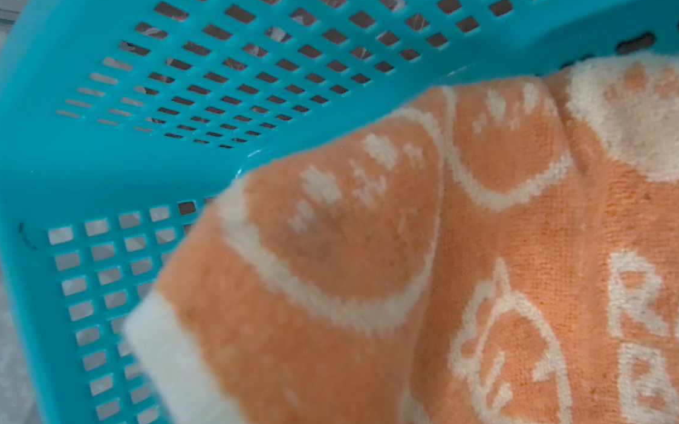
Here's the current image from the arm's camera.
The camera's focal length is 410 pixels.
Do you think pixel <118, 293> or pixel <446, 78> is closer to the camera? Pixel <446, 78>
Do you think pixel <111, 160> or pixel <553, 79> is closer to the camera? Pixel <553, 79>
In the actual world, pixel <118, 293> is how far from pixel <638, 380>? 20.7 cm
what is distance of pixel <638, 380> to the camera 10.9 cm
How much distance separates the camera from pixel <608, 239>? 10.8 cm
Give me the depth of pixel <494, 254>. 10.8 cm
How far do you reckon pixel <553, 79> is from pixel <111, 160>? 17.5 cm
